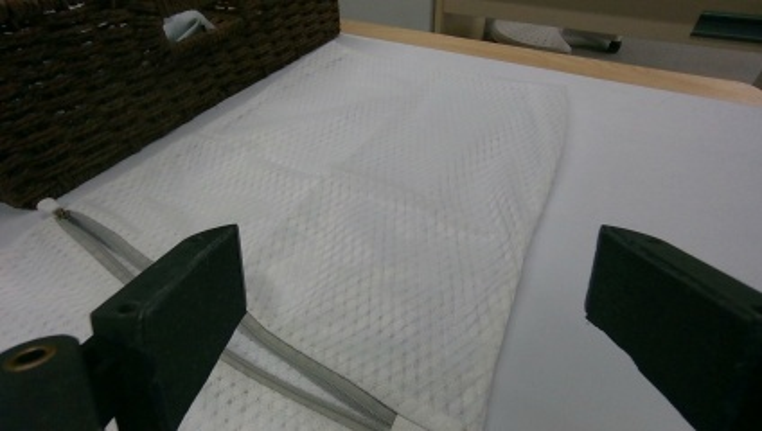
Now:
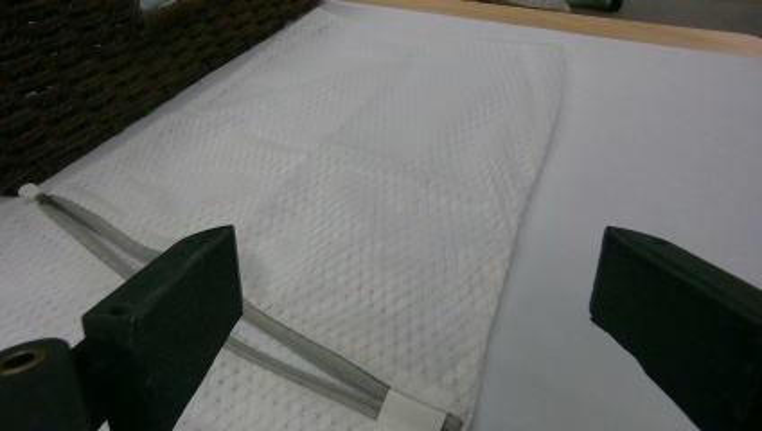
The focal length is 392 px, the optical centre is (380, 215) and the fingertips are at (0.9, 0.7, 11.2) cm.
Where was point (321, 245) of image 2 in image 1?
[331, 270]
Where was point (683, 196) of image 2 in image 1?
[685, 234]
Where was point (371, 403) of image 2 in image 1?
[378, 428]
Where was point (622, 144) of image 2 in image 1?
[625, 182]
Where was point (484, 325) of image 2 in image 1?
[490, 355]
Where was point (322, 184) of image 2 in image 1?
[333, 210]
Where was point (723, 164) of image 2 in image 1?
[722, 204]
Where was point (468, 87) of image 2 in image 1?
[475, 122]
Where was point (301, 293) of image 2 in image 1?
[310, 316]
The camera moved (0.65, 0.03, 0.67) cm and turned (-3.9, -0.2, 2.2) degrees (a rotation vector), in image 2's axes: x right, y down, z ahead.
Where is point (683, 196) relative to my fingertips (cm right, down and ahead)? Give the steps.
In image 1: (685, 234)
Lens distortion: small
Without the rotation = (685, 234) rotated by (3.9, 0.2, -2.2) degrees = (687, 196)
Shift in x = 687 - 683 = 4 px, too small to triangulate
Depth ≈ 21.5 cm
Right of the camera ≈ 16.8 cm
Down from the camera ≈ -1.0 cm
From the fingertips = (right, down, depth) - fingertips = (16.8, -1.0, 21.5) - (0.9, 0.7, 11.2) = (15.9, -1.7, 10.3) cm
Between the fingers? no
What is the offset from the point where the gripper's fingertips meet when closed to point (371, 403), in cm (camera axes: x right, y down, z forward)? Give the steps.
In image 1: (378, 428)
Lens distortion: small
Without the rotation = (378, 428) rotated by (3.9, 0.2, -2.2) degrees = (387, 395)
Shift in x = 387 - 371 = 16 px
Pixels from centre = 387 - 380 = 7 px
Depth = (focal length · move right - pixels from centre · move ahead) / shift = (392 · 0.65 - 7 · 0.67) / 16 = (254.8 - 4.69) / 16 = 250.11 / 16 = 15.6 cm
Right of the camera = (x - centre x) · depth / focal length = (371 - 380) · 15.6 / 392 = -0.4 cm
Down from the camera = (y - centre y) · depth / focal length = (403 - 215) · 15.6 / 392 = 7.5 cm
From the fingertips = (right, down, depth) - fingertips = (-0.4, 7.5, 15.6) - (0.9, 0.7, 11.2) = (-1.3, 6.8, 4.4) cm
Between the fingers? no
